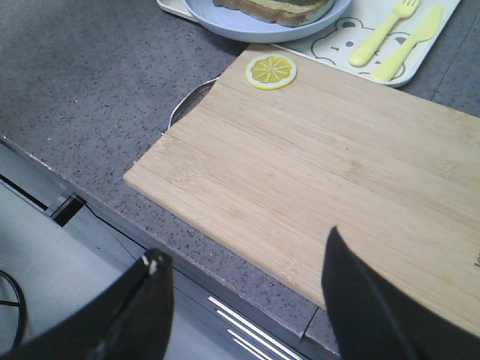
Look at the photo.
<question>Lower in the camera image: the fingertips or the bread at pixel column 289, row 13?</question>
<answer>the fingertips</answer>
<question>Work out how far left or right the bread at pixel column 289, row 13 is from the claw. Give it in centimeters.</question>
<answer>5.7 right</answer>
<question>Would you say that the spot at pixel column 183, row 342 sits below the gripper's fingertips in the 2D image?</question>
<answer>yes</answer>
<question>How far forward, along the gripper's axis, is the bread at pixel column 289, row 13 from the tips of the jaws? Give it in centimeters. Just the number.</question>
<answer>39.7</answer>
